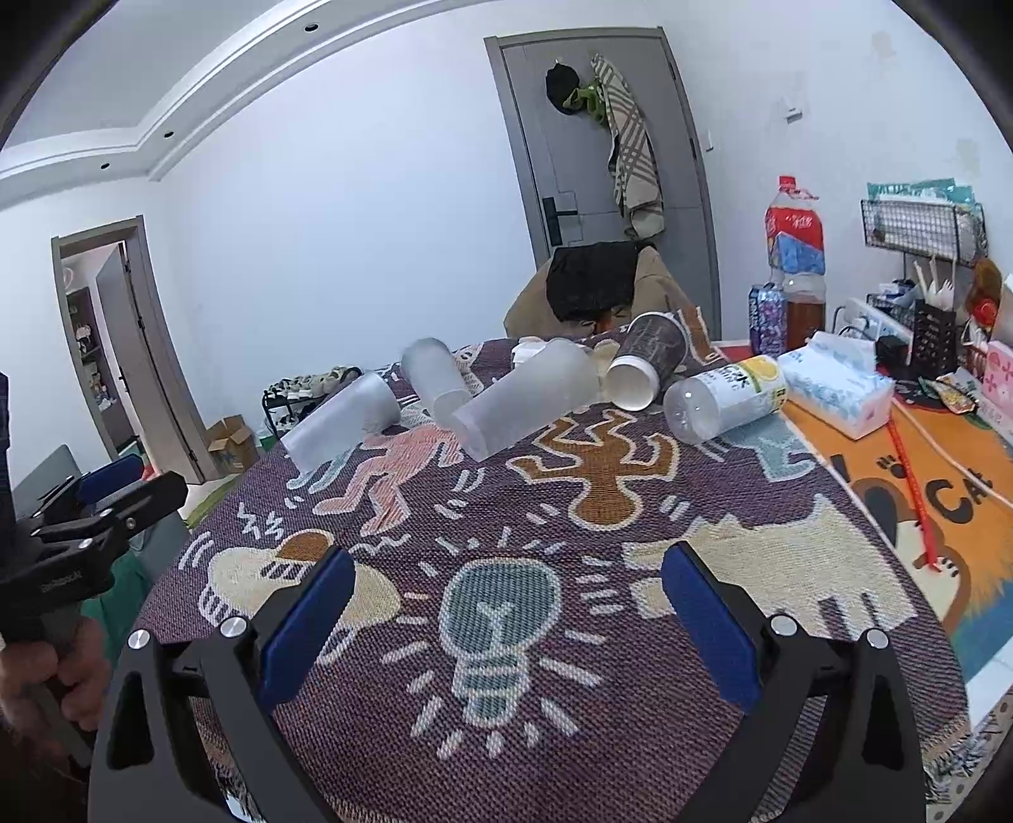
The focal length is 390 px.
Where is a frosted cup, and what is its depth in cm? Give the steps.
Pixel: (557, 381)
Endpoints: (510, 371), (540, 428)
Apparent size = √((540 − 510)² + (428 − 371)²) = 64 px
Physical size ≈ 6.8 cm
Distance = focal length × physical size ÷ apparent size = 390 × 6.8 ÷ 64 = 41.4 cm
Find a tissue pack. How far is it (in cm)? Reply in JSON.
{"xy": [831, 375], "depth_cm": 30.6}
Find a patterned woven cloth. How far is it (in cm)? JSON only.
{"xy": [508, 664], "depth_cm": 19.3}
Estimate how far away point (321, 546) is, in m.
0.311
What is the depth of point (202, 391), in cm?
218.4
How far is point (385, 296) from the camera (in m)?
1.825
